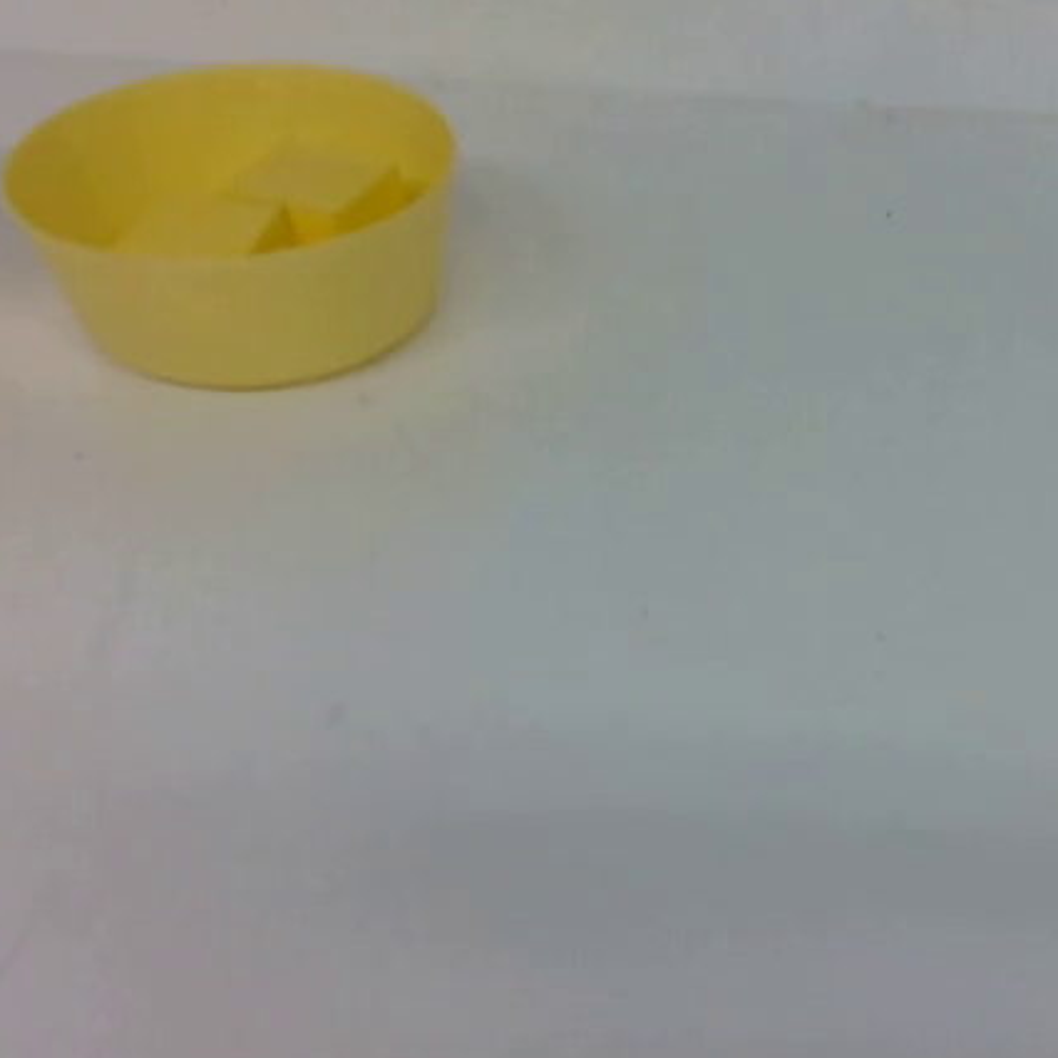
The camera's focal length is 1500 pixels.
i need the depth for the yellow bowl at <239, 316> Roughly 16.3 inches
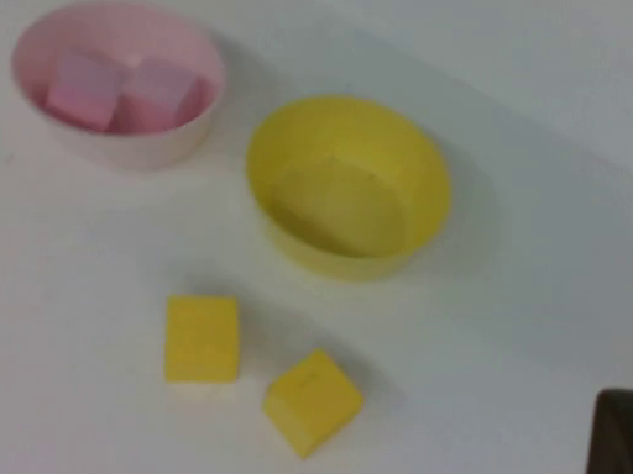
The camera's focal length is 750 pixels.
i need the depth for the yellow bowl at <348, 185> Roughly 20.2 inches
